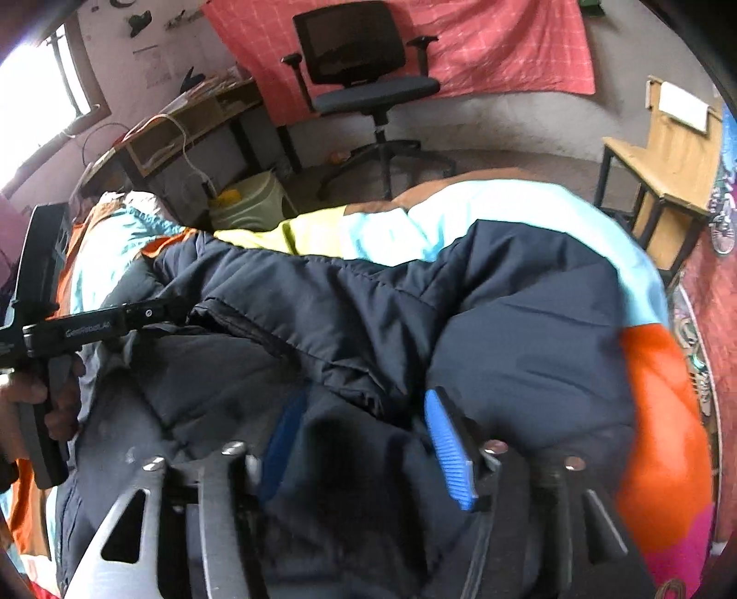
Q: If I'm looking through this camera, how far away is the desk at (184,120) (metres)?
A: 0.685 m
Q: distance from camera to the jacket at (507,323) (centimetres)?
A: 15.1 cm
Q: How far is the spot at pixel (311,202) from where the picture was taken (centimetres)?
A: 132.3 cm
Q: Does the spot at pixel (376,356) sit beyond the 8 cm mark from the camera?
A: yes
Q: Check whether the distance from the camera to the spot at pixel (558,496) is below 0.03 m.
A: no
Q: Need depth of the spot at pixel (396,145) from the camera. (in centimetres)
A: 115.5 cm
